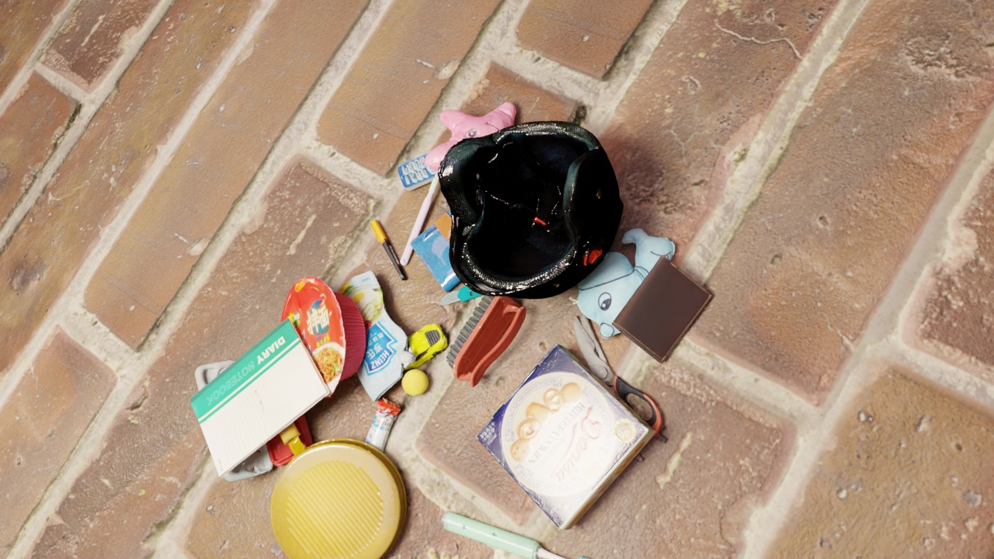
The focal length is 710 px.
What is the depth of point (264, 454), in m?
1.113
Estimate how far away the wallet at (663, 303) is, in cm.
99.7
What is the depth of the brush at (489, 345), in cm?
106.3
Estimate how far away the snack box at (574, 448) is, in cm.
99.1
